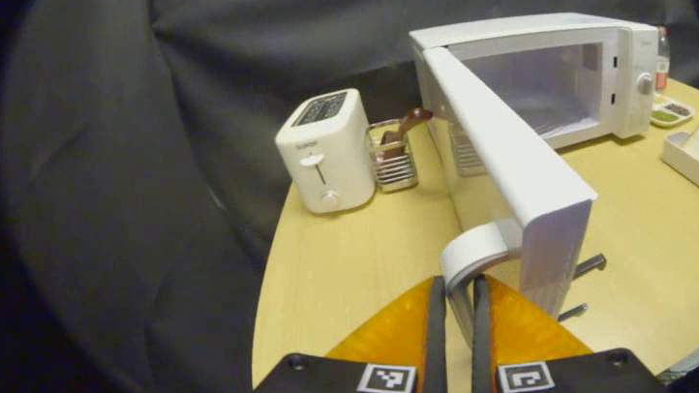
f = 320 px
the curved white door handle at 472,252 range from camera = 5.2 inches.
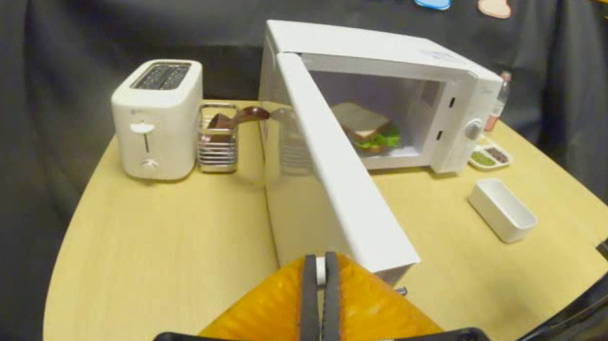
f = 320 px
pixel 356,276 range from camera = 4.9 inches.
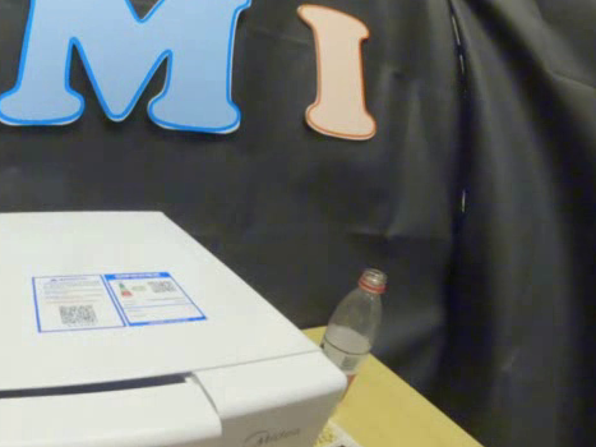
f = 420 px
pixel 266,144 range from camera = 26.5 inches.
